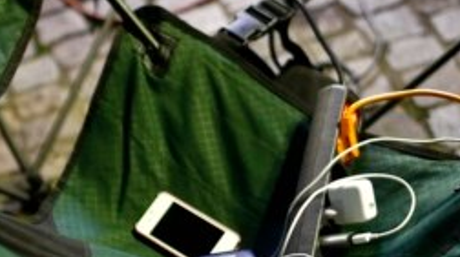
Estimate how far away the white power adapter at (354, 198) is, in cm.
201.4
